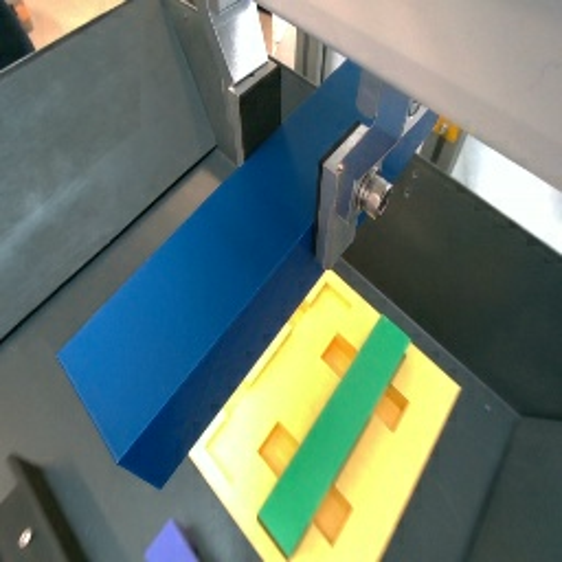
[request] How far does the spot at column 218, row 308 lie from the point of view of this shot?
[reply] About 12.0 centimetres from the camera.
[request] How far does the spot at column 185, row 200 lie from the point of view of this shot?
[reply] About 55.1 centimetres from the camera.
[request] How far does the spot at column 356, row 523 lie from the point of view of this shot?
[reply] About 31.2 centimetres from the camera.
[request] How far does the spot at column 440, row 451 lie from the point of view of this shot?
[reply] About 39.0 centimetres from the camera.
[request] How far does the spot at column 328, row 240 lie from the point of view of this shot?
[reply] About 13.4 centimetres from the camera.
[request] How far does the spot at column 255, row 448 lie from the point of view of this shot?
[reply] About 34.5 centimetres from the camera.
